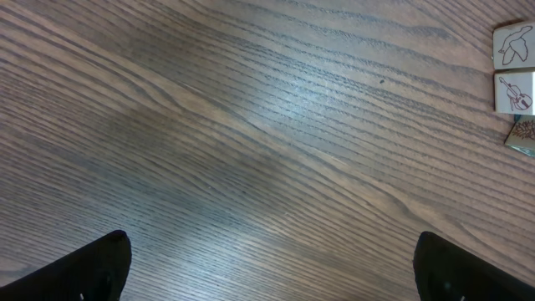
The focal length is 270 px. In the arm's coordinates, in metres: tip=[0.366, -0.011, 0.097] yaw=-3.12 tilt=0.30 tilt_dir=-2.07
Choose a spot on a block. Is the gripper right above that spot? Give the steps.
Block: pixel (513, 37)
Going straight down, the gripper lands at: (245, 169)
Offset right in the picture ≈ 0.185 m
Offset up in the picture ≈ 0.094 m
Picture right, in the arm's axes = (cos(yaw), sin(yaw)) = (cos(-3.12), sin(-3.12)) = (-1.000, -0.022)
Picture up, in the arm's axes = (-sin(yaw), cos(yaw)) = (0.022, -1.000)
Move = offset right × picture right + offset up × picture up = 0.185 × (-1.000, -0.022) + 0.094 × (0.022, -1.000) = (-0.183, -0.098) m
New position = tip + move = (0.366, -0.011) + (-0.183, -0.098) = (0.183, -0.109) m
Length of the move = √((-0.183)² + (-0.098)²) = 0.208 m
Lined up (within 0.02 m)? 0.208 ≥ 0.02, so no
